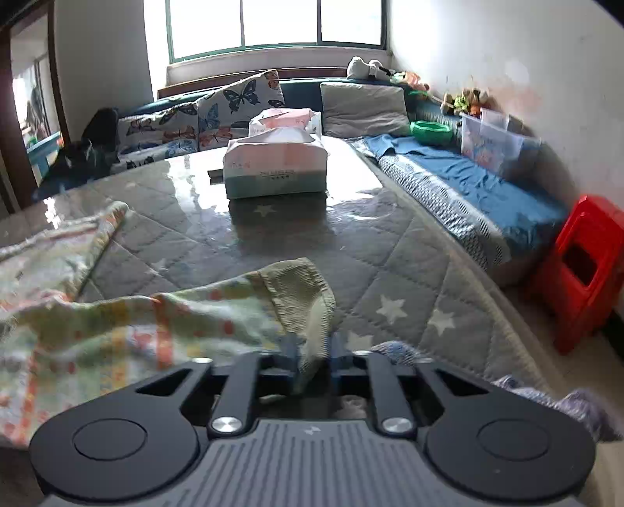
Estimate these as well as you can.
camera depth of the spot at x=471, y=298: 20.1 cm
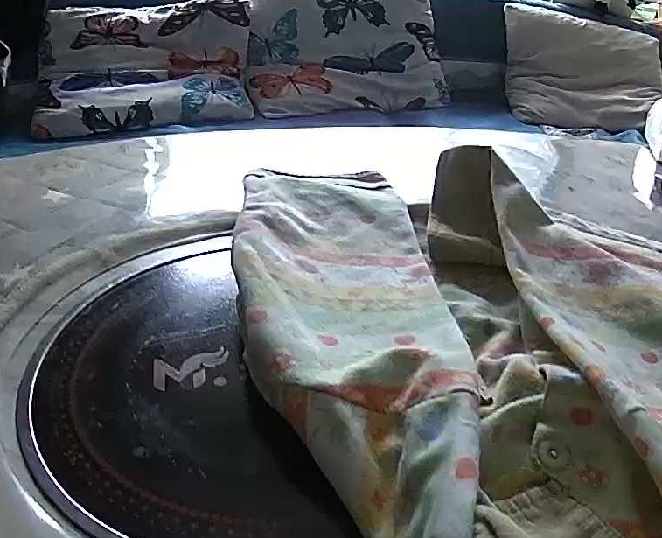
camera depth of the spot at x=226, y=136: 58.3 cm
